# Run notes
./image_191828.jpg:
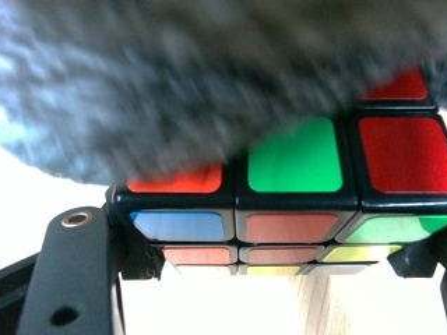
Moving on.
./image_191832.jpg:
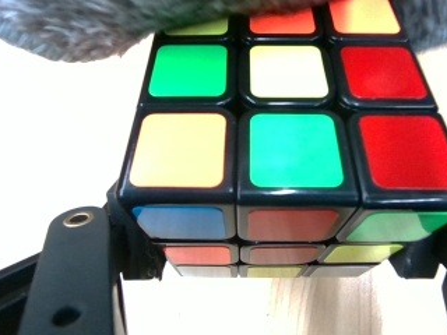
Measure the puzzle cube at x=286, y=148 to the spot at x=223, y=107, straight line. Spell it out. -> two centimetres
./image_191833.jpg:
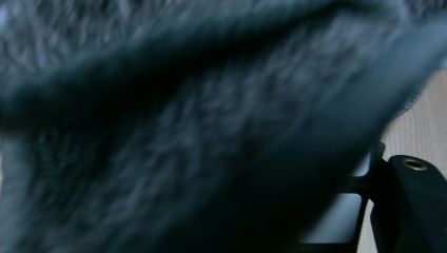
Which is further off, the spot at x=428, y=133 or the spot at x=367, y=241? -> the spot at x=428, y=133
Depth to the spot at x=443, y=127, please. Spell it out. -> fourteen centimetres
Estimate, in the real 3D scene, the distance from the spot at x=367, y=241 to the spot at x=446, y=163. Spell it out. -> seven centimetres
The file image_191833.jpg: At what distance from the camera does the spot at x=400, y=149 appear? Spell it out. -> fourteen centimetres
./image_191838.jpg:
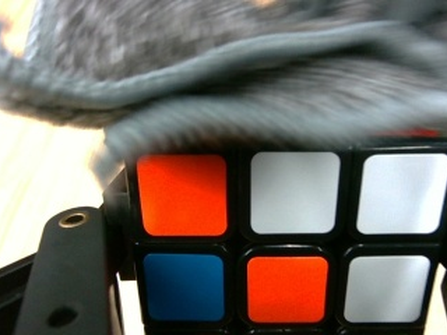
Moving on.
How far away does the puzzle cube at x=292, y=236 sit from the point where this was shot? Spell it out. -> seven centimetres
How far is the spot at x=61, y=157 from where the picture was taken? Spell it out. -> twenty-four centimetres
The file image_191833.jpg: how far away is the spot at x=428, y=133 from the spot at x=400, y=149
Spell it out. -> two centimetres
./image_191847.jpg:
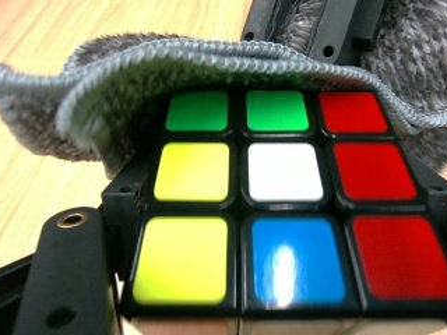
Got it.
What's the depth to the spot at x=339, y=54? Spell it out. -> eight centimetres
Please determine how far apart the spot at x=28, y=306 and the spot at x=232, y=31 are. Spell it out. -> twenty-eight centimetres
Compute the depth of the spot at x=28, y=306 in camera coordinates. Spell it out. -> five centimetres
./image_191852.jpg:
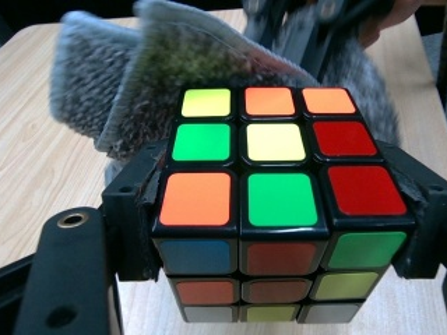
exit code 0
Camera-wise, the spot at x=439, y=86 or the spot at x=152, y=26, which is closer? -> the spot at x=152, y=26
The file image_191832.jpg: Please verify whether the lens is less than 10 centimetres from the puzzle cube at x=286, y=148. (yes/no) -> yes
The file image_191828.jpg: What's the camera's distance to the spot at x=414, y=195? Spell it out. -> six centimetres
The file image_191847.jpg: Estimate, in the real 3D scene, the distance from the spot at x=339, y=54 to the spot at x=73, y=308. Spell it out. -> eight centimetres
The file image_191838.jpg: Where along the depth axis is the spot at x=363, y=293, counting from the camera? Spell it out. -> seven centimetres
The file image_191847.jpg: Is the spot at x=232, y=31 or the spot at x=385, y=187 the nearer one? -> the spot at x=385, y=187
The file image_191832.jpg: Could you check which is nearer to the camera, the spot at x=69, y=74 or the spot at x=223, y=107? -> the spot at x=223, y=107
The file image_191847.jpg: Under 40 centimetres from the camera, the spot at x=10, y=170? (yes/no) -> yes
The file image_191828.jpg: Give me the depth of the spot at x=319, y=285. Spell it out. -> thirteen centimetres
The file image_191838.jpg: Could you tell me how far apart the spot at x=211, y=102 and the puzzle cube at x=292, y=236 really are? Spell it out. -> four centimetres
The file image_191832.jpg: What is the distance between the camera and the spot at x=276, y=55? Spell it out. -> eight centimetres
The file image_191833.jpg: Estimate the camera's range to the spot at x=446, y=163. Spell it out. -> thirteen centimetres
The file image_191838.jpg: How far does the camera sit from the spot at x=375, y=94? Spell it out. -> six centimetres
